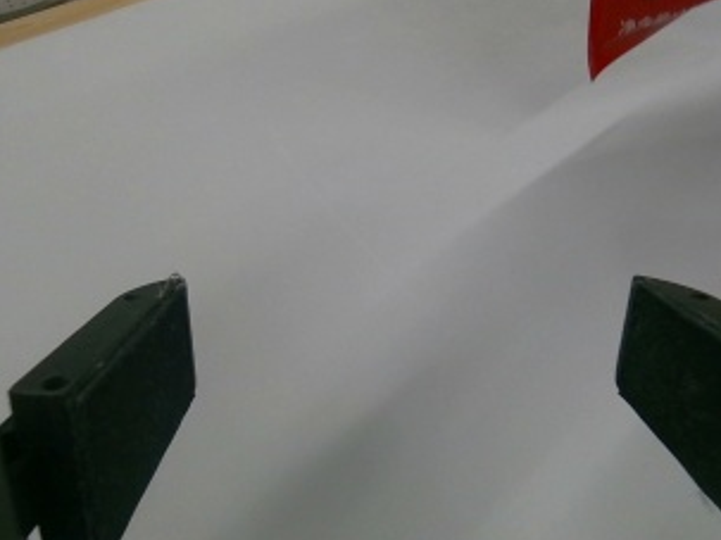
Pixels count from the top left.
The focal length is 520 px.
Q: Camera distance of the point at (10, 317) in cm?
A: Approximately 18.4 centimeters.
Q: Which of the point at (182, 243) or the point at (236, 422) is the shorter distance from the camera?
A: The point at (236, 422).
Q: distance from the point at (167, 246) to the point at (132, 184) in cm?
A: Approximately 4.5 centimeters.
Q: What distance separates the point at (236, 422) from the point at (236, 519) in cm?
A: Approximately 2.8 centimeters.
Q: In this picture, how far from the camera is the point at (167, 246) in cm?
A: Approximately 20.4 centimeters.
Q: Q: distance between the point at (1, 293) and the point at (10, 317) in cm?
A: Approximately 1.4 centimeters.
